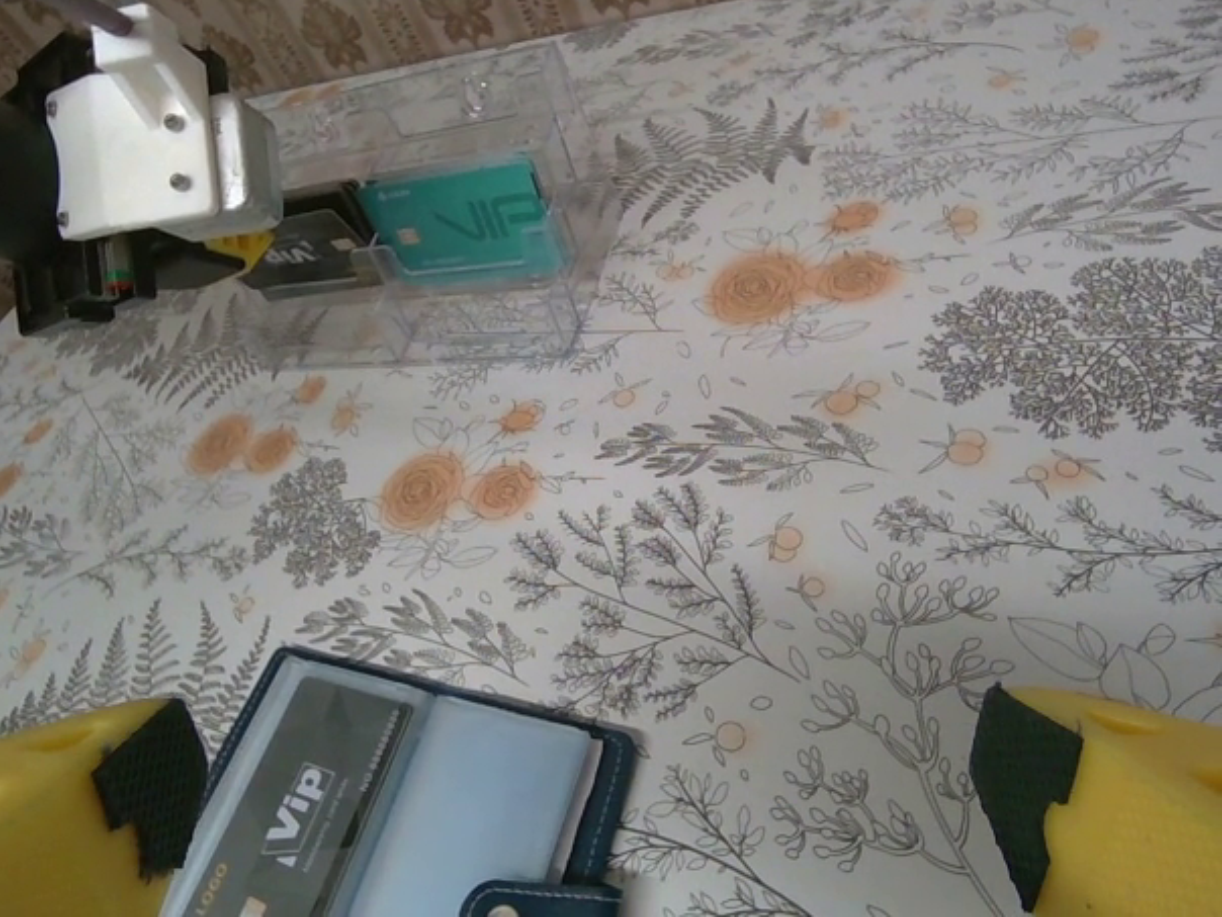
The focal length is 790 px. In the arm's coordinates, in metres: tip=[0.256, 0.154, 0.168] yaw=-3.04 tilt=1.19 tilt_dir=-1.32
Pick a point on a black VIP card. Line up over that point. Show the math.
Black VIP card: at (302, 784)
Going straight down, the gripper lands: below the picture
Error right in the picture ≈ -0.157 m
Error up in the picture ≈ 0.054 m
Picture right, in the arm's axes = (cos(yaw), sin(yaw)) = (cos(-3.04), sin(-3.04)) = (-0.995, -0.101)
Picture up, in the arm's axes = (-sin(yaw), cos(yaw)) = (0.101, -0.995)
Move = error right × picture right + error up × picture up = -0.157 × (-0.995, -0.101) + 0.054 × (0.101, -0.995) = (0.162, -0.038) m
Goal = tip + move = (0.256, 0.154) + (0.162, -0.038) = (0.418, 0.116) m
Length of the move = √(0.162² + (-0.038)²) = 0.166 m
Lined up to begin with (within 0.02 m)? 0.166 ≥ 0.02, so no
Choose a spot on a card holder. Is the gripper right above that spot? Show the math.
Card holder: at (415, 798)
Going straight down, the gripper lands: below the picture
Error right in the picture ≈ -0.113 m
Error up in the picture ≈ 0.046 m
Picture right, in the arm's axes = (cos(yaw), sin(yaw)) = (cos(-3.04), sin(-3.04)) = (-0.995, -0.101)
Picture up, in the arm's axes = (-sin(yaw), cos(yaw)) = (0.101, -0.995)
Move = error right × picture right + error up × picture up = -0.113 × (-0.995, -0.101) + 0.046 × (0.101, -0.995) = (0.117, -0.034) m
Goal = tip + move = (0.256, 0.154) + (0.117, -0.034) = (0.373, 0.120) m
Length of the move = √(0.117² + (-0.034)²) = 0.122 m
Lined up (within 0.02 m)? 0.122 ≥ 0.02, so no
